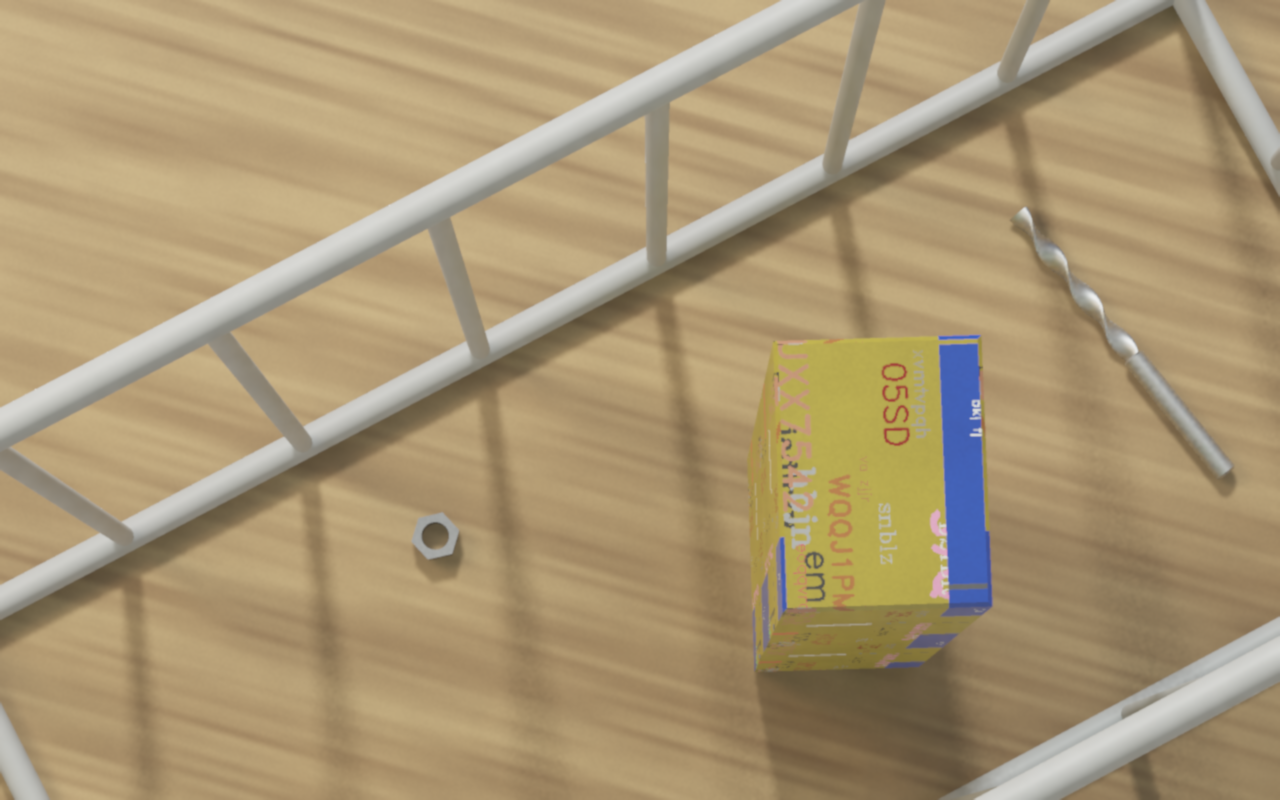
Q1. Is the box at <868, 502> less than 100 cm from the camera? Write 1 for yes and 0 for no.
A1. 1

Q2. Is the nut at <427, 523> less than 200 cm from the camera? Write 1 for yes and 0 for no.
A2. 1

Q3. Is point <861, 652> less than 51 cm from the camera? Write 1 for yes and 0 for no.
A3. 0

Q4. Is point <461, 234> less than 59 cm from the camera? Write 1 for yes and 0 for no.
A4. 0

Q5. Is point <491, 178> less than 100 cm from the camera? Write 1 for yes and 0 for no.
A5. 1

